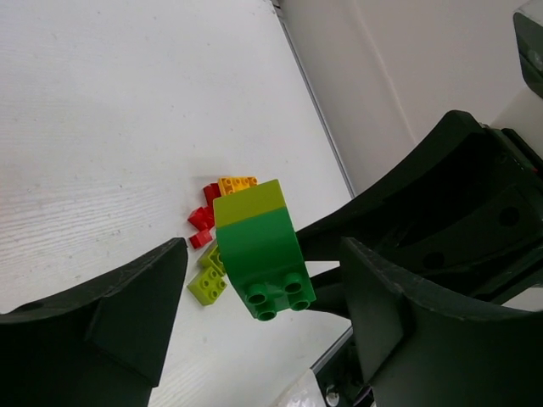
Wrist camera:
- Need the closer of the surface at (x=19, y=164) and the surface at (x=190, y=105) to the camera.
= surface at (x=19, y=164)
